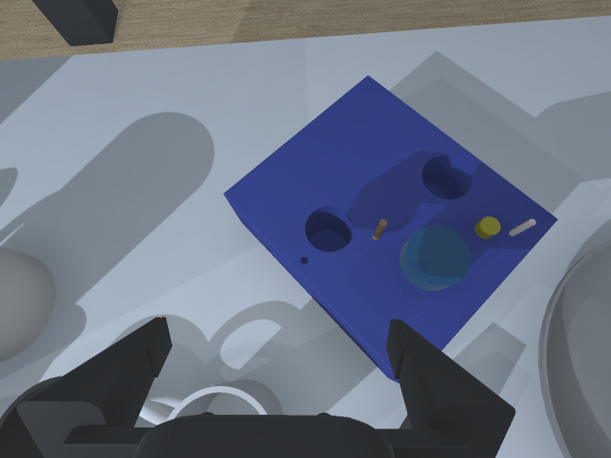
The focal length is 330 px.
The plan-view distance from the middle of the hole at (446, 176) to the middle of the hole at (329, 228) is 3.8 in.
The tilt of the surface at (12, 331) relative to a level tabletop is 90 degrees.
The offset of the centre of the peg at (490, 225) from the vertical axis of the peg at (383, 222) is 3.0 in.
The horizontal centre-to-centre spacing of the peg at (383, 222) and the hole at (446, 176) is 2.9 in.
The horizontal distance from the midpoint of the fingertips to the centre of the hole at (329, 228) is 3.1 in.
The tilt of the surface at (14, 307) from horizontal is 90 degrees.
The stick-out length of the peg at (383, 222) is 1.2 in.
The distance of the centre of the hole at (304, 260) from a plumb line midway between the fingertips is 2.0 in.
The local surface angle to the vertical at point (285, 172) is 90 degrees.
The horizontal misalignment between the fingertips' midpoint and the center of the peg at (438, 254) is 4.2 in.
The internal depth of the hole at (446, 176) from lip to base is 1.9 in.
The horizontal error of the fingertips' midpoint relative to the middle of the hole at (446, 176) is 6.4 in.
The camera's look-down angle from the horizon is 71 degrees.
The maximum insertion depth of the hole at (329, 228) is 2.1 in.
